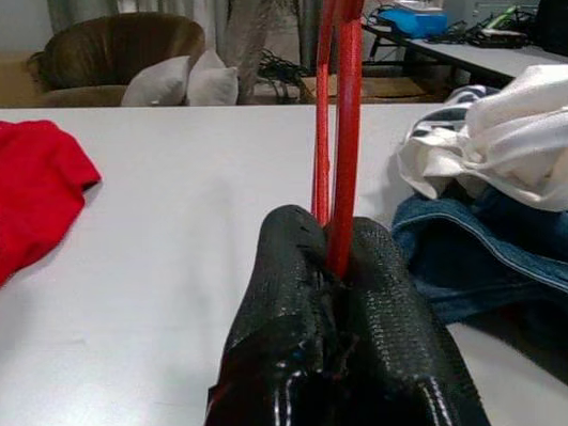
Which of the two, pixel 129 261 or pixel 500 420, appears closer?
pixel 500 420

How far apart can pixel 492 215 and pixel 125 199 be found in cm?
31.8

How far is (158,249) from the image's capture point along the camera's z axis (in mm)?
341

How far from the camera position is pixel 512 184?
22.8 cm

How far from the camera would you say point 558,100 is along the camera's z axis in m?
0.223

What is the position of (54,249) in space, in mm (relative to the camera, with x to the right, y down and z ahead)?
(-179, 28, 336)

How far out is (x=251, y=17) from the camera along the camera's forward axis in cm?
126.4

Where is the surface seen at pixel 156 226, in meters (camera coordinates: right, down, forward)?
(-0.110, 0.012, 0.371)

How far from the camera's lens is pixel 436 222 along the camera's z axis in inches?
10.59

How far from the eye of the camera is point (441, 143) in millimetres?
320

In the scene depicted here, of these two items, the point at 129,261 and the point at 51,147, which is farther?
the point at 51,147

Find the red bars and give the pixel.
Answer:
[337,101]

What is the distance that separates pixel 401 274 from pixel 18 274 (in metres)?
0.318

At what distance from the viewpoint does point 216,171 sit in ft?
1.543

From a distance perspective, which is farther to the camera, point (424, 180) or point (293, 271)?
point (424, 180)

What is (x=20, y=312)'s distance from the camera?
0.910 ft

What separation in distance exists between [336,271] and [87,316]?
25.1cm

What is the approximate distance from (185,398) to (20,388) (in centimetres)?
8.7
